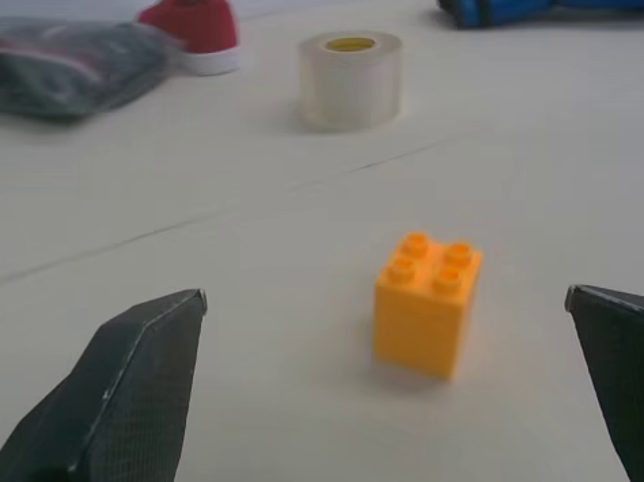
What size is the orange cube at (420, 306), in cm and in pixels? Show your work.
Real size ≈ 4.8 cm
Edges: (407, 367), (436, 240)
Size in pixels = √((436 - 407)² + (367 - 240)²) = 130 px
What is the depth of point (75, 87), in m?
0.408
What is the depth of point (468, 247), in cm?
18.9
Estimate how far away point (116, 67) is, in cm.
41.2
